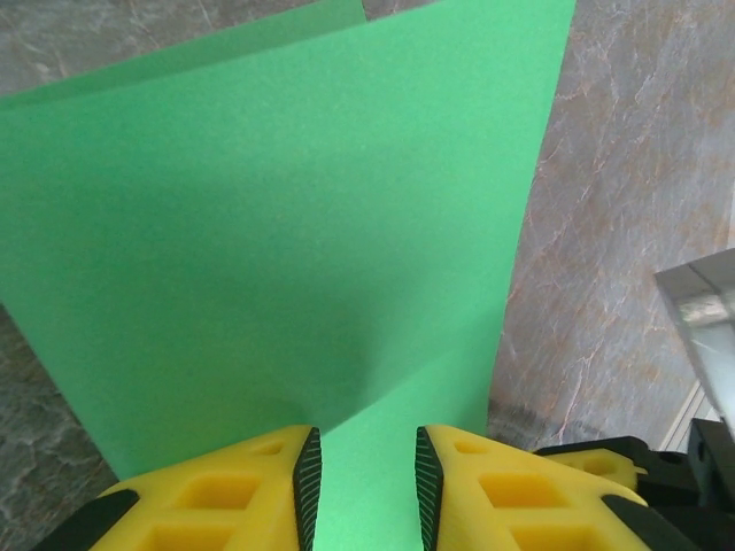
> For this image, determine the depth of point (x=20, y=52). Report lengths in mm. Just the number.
64
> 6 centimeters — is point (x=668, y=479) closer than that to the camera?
No.
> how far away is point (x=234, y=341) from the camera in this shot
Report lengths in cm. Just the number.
9.2
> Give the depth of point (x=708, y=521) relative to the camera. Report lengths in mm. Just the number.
116
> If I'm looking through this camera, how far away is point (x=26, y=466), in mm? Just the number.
73
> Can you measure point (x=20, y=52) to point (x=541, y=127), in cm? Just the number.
15.2
